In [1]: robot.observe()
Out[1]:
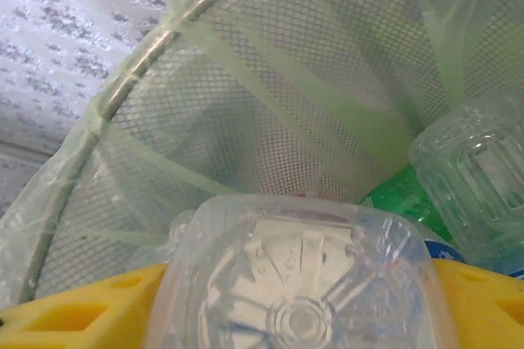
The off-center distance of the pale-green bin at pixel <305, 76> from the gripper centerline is 4 mm to the right.
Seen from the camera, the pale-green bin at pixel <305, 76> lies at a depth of 184 mm.
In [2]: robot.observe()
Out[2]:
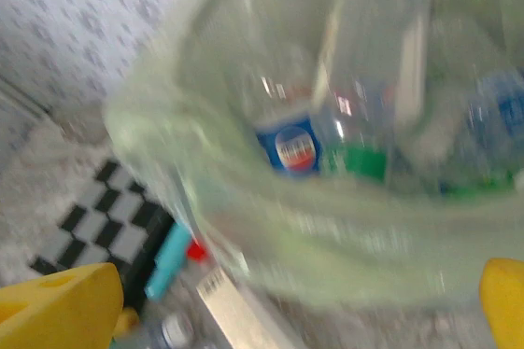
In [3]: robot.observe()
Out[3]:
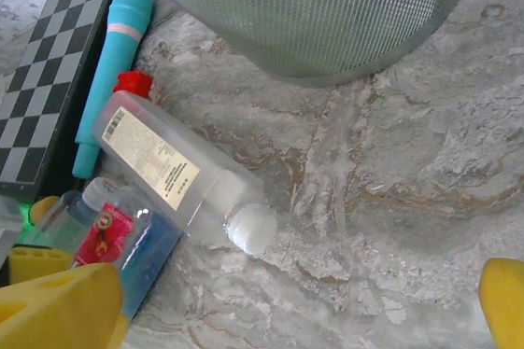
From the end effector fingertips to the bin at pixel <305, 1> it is 150 mm.
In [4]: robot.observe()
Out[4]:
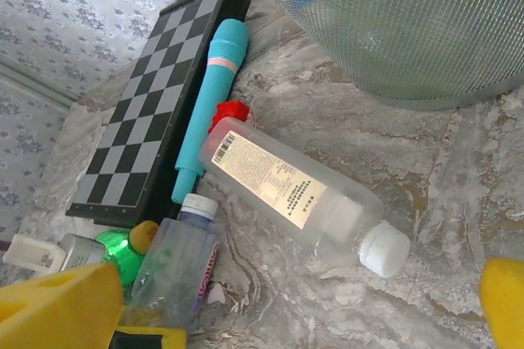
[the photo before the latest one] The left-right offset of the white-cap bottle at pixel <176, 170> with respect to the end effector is 86 mm to the left.
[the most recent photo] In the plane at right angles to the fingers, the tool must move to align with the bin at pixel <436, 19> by 74 mm to the right and 48 mm up.
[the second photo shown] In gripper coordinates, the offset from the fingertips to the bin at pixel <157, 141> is 59 mm to the left, 7 mm up and 68 mm forward.
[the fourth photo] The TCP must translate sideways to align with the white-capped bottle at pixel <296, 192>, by 1 mm to the left.
